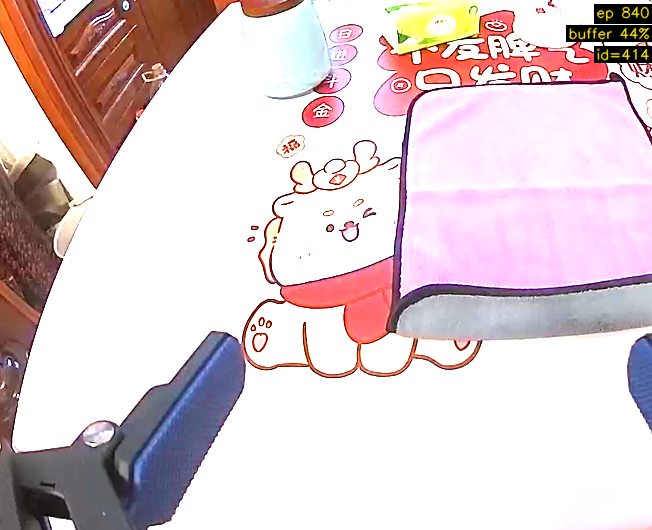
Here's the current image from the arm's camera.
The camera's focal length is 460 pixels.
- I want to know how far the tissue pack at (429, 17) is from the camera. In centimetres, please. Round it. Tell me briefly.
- 56 centimetres, roughly.
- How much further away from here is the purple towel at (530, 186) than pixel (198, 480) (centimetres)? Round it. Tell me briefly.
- That's about 7 centimetres.
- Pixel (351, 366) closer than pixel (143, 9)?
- Yes
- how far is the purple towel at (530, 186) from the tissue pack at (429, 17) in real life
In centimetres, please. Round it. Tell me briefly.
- Looks like 31 centimetres.
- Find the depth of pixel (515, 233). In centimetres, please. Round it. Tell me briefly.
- Approximately 40 centimetres.
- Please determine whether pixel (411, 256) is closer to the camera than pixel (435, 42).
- Yes
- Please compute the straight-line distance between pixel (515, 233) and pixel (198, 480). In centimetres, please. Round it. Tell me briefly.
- About 36 centimetres apart.
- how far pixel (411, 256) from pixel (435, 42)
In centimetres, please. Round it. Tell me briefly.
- About 37 centimetres, straight-line.
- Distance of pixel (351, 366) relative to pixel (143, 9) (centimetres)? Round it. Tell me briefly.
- Somewhere around 180 centimetres.
